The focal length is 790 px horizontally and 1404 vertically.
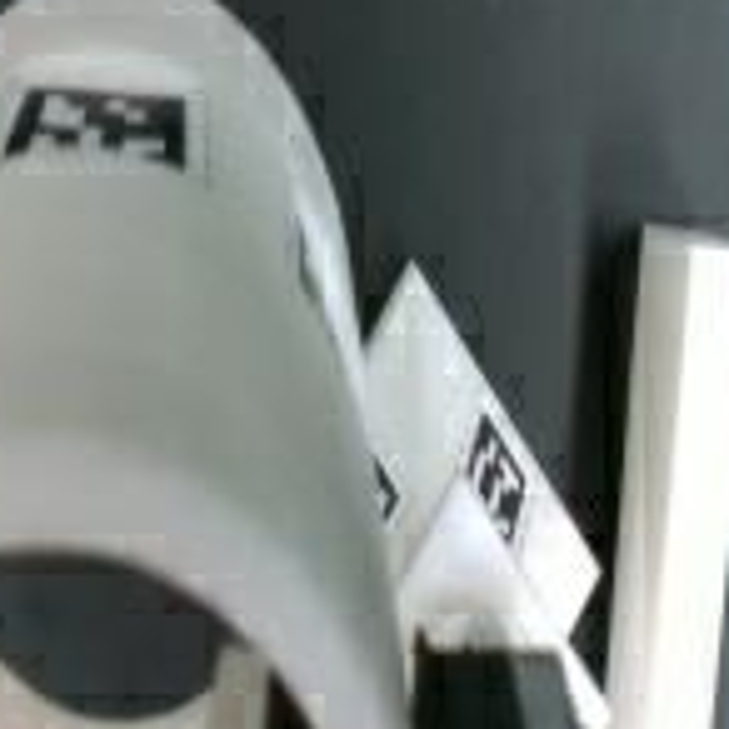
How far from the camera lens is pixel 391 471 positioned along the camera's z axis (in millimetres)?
257

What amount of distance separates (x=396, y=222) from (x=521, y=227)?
0.041 meters

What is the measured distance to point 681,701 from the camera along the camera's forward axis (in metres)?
0.251

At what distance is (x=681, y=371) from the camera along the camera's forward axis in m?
0.239

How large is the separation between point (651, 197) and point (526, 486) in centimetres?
6.8

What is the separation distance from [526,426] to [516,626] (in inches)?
1.46

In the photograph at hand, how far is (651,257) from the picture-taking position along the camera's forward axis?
25.6cm

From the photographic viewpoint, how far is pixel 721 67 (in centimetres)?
26.1

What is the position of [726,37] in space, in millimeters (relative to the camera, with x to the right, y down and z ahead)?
(118, -60, 260)

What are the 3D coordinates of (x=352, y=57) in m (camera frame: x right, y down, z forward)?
(-0.004, -0.054, 0.245)

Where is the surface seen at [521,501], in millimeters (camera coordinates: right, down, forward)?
(52, 26, 267)

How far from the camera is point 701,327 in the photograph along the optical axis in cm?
23.7

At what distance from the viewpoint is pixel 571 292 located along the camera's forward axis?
26.3 centimetres

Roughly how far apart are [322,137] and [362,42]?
0.021m

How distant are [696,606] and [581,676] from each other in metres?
0.039

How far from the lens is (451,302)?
25.9 centimetres

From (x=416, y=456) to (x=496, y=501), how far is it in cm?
2.9

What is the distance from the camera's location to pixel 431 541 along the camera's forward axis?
26.0 centimetres
